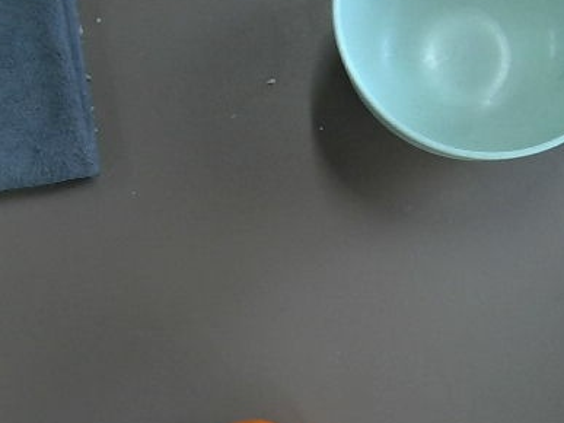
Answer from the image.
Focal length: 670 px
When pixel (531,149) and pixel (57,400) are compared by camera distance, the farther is pixel (57,400).
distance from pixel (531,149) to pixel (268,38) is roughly 148 mm
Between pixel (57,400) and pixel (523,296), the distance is 240 mm.
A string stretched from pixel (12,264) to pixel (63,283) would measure 28 mm.
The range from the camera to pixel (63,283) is 342 mm.
